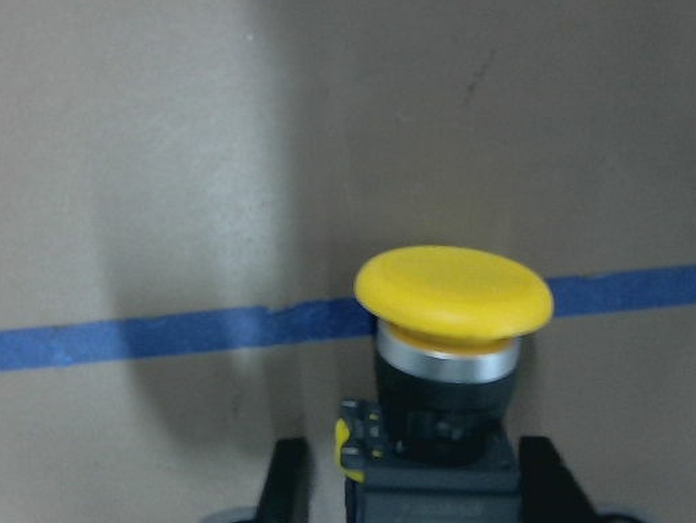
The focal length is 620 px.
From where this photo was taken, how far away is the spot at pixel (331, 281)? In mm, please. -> 156 millimeters.
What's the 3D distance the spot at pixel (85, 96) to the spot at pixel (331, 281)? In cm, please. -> 7.4 centimeters.
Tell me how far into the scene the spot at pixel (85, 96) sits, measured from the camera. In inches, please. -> 5.9 inches.
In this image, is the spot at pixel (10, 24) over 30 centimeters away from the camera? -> No.
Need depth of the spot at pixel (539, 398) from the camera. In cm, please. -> 16.6 centimeters.
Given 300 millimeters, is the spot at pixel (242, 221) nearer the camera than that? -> Yes.
